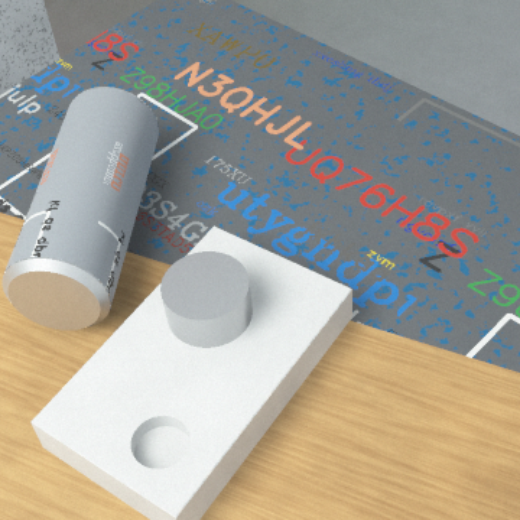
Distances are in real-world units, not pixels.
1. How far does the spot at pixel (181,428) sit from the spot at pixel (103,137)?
16 centimetres
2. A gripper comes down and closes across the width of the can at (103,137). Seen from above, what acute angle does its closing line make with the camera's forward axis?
84 degrees
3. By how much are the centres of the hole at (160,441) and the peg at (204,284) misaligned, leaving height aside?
7 centimetres
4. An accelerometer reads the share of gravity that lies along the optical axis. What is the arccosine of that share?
42 degrees
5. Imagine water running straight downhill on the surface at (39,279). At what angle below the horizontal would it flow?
90 degrees
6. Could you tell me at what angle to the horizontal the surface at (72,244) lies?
25 degrees
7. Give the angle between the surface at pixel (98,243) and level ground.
51 degrees
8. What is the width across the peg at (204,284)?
4 centimetres
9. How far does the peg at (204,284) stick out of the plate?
2 centimetres
